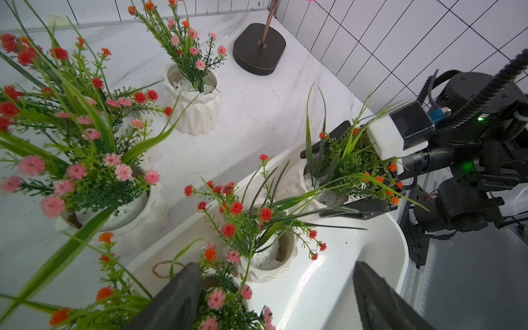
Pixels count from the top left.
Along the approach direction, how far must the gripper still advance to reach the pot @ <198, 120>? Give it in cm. 24
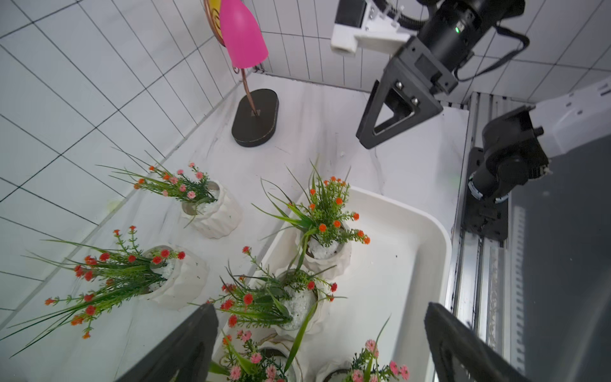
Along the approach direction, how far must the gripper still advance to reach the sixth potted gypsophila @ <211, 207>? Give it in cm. 27
